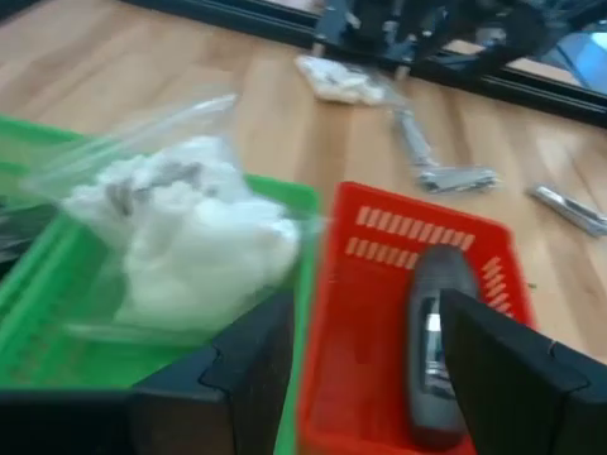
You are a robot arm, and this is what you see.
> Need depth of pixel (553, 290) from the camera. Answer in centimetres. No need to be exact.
30
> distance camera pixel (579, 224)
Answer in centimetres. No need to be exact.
36
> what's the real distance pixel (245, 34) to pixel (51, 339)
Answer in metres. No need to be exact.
0.44
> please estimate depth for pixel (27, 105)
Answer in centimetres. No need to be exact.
35
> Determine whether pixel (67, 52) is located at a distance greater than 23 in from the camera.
No.
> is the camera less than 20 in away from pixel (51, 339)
Yes.
